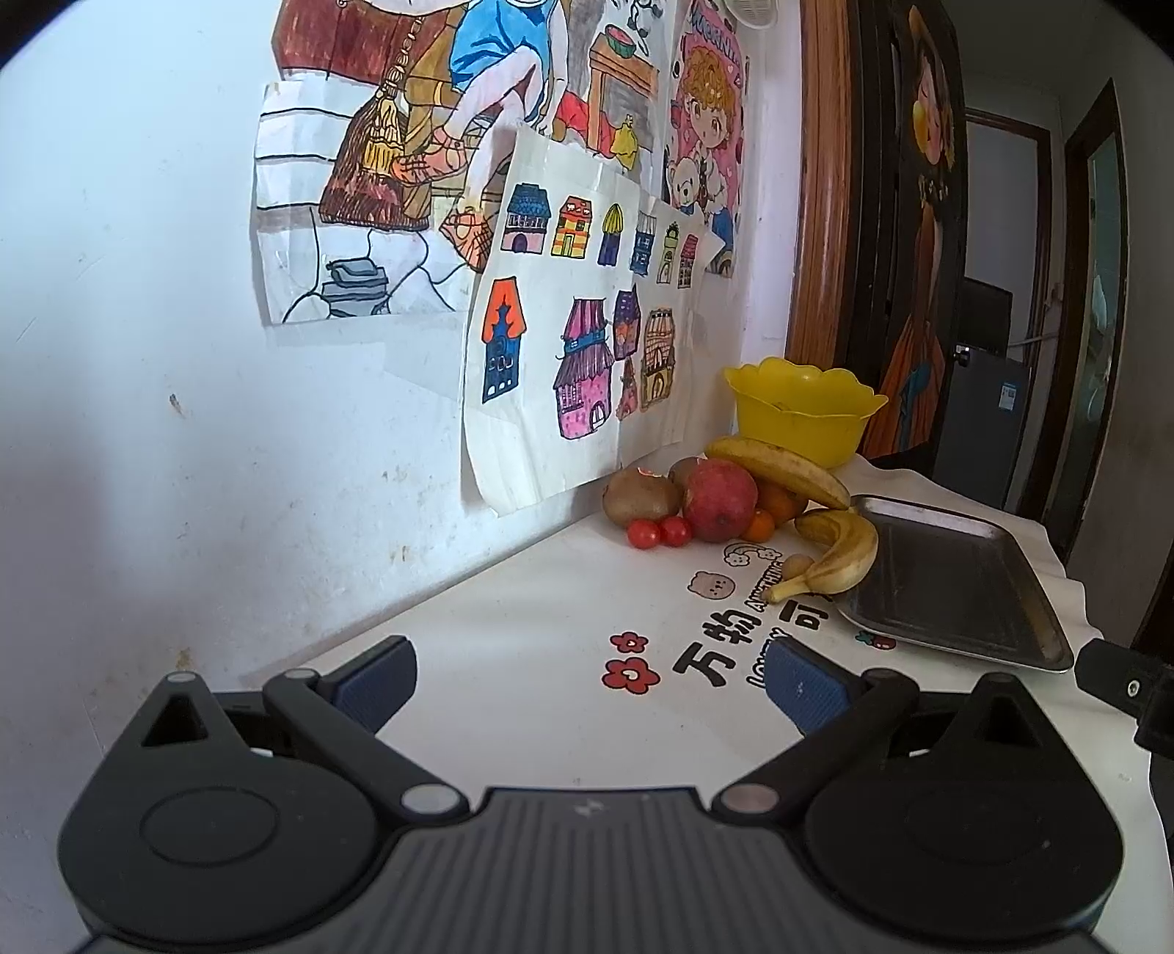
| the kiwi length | 66 millimetres |
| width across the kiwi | 47 millimetres |
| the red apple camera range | 431 millimetres |
